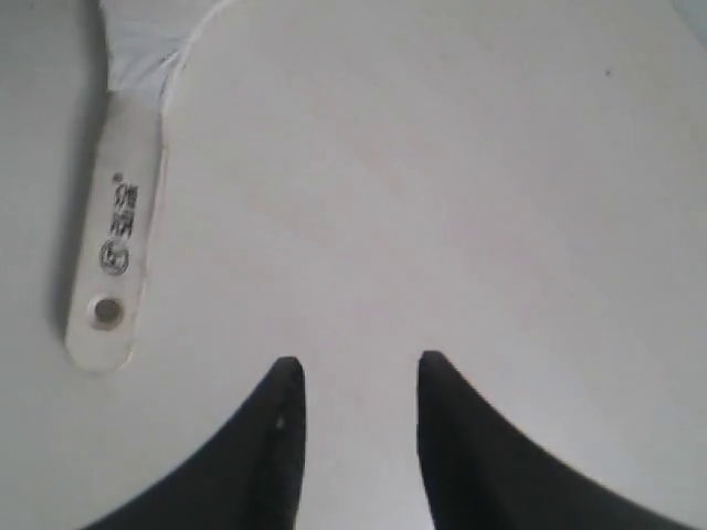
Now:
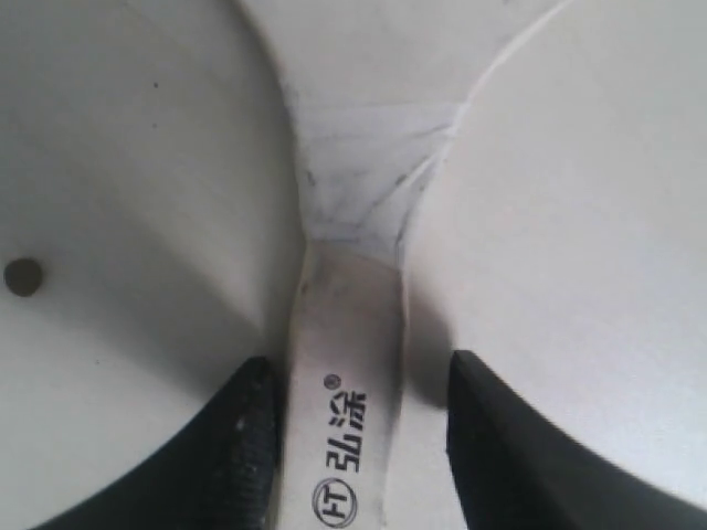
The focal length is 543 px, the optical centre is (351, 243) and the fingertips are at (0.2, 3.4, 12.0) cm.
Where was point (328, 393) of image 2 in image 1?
[115, 184]
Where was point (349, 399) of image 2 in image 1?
[128, 189]
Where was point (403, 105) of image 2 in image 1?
[163, 22]
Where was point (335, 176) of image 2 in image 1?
[125, 54]
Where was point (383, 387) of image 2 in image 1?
[148, 184]
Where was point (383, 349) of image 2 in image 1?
[149, 160]
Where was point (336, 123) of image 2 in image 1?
[126, 26]
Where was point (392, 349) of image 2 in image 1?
[154, 161]
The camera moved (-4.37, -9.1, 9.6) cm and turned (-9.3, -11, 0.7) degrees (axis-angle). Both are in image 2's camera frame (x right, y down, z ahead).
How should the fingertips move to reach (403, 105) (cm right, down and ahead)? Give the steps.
Same point in image 1: (163, 22)
Lens distortion: small
Without the rotation = (163, 22) rotated by (9.3, 11, -0.7) degrees = (260, -73)
Disparity in y = -73 − 105 = -178 px
Pixels from centre = -73 − 243 = -316 px
Depth = (focal length × move down − pixels from centre × move ahead) ÷ disparity = (543 × (-9.1) − (-316) × 9.6) ÷ (-178) = (-4941.3 − (-3033.6)) ÷ (-178) = -1907.7 ÷ (-178) = 10.7 cm
Right of the camera = (x − centre x) × depth ÷ focal length = (403 − 351) × 10.7 ÷ 543 = 1.0 cm
Down from the camera = (y − centre y) × depth ÷ focal length = (105 − 243) × 10.7 ÷ 543 = -2.7 cm
Offset = (right, down, depth) − fingertips = (1.0, -2.7, 10.7) − (0.2, 3.4, 12.0) = (0.8, -6.1, -1.3) cm
Between the fingers? no
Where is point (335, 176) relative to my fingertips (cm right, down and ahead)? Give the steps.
Same point in image 1: (125, 54)
Lens distortion: small
Without the rotation = (125, 54) rotated by (9.3, 11, -0.7) degrees = (226, -34)
Disparity in y = -34 − 176 = -210 px
Pixels from centre = -34 − 243 = -277 px
Depth = (focal length × move down − pixels from centre × move ahead) ÷ disparity = (543 × (-9.1) − (-277) × 9.6) ÷ (-210) = (-4941.3 − (-2659.2)) ÷ (-210) = -2282.1 ÷ (-210) = 10.9 cm
Right of the camera = (x − centre x) × depth ÷ focal length = (335 − 351) × 10.9 ÷ 543 = -0.3 cm
Down from the camera = (y − centre y) × depth ÷ focal length = (176 − 243) × 10.9 ÷ 543 = -1.3 cm
Offset = (right, down, depth) − fingertips = (-0.3, -1.3, 10.9) − (0.2, 3.4, 12.0) = (-0.5, -4.7, -1.1) cm
Between the fingers? no
